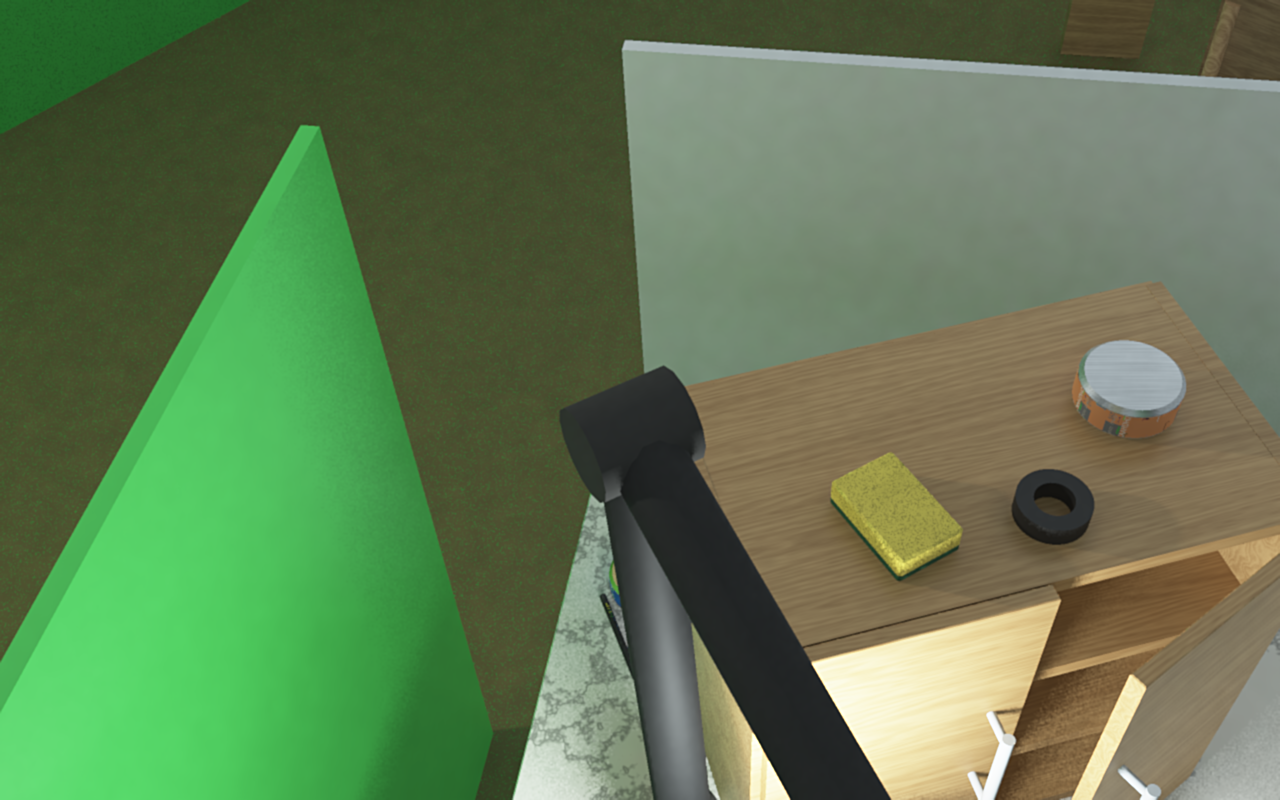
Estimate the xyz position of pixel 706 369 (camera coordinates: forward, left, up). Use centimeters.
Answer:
(198.6, -10.1, 4.6)

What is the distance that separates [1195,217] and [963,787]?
0.807m

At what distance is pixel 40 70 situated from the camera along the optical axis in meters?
3.576

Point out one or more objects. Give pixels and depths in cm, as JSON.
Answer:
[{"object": "can", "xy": [1128, 389], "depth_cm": 106.6}, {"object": "sponge", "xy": [895, 516], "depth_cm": 100.5}]

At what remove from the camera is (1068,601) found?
45.01 inches

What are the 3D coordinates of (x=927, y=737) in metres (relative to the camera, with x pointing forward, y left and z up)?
(1.104, -0.242, -0.284)

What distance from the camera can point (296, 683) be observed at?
4.690ft

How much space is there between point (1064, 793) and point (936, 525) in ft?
1.614

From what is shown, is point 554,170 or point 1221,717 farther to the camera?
point 554,170

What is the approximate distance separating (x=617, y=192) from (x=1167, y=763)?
2.325 meters

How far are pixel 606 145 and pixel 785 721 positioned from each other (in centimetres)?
284.2

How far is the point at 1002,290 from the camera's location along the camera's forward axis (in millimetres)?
1760

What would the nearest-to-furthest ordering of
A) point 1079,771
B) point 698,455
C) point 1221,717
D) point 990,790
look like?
point 698,455, point 990,790, point 1221,717, point 1079,771

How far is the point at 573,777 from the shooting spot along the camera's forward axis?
1.379m

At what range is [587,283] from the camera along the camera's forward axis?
3085mm

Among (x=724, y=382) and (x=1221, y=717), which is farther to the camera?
(x=1221, y=717)

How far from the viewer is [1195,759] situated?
129.4cm

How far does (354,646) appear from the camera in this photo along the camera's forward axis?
1.596 meters
